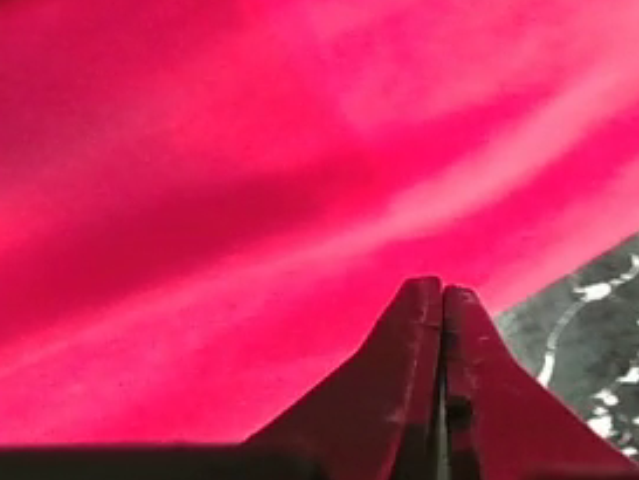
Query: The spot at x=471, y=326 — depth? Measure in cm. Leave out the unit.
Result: 12.2
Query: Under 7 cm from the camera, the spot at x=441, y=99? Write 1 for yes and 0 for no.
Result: 0
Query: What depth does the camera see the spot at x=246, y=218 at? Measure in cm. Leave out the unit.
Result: 16.0
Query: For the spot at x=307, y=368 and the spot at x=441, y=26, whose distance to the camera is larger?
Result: spot at x=307, y=368
